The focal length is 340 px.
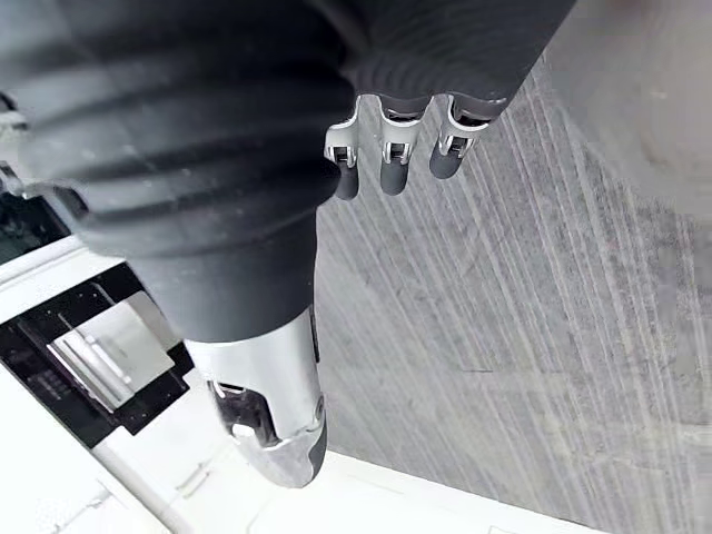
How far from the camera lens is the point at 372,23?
6.1 cm

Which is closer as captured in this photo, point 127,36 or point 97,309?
point 127,36

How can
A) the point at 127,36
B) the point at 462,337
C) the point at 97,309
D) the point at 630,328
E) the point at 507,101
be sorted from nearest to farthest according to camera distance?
1. the point at 127,36
2. the point at 507,101
3. the point at 630,328
4. the point at 462,337
5. the point at 97,309

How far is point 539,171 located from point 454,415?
30.94 inches

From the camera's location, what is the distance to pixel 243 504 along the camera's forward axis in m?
1.608

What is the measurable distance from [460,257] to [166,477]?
1491mm

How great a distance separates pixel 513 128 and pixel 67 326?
1524 mm

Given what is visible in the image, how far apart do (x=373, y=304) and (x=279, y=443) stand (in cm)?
91.9

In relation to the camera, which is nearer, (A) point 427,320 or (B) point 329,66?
(B) point 329,66

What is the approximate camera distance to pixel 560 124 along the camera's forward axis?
0.528m

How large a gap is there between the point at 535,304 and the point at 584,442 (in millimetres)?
424

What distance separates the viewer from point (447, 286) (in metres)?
0.812

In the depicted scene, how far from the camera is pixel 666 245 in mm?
535

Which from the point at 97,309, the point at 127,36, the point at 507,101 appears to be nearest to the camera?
the point at 127,36

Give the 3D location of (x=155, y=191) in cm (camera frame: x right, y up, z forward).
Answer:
(-2.8, 1.3, 4.9)

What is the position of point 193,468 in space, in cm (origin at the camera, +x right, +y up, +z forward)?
(-68.2, -84.2, 148.1)

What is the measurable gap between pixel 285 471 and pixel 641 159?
216 millimetres

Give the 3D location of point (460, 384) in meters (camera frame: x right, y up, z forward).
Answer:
(0.326, -0.307, 0.976)

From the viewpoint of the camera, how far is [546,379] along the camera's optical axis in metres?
0.803

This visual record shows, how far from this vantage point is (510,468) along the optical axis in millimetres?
1057

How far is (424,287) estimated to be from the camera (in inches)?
33.66

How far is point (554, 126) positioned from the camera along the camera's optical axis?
53.2 centimetres
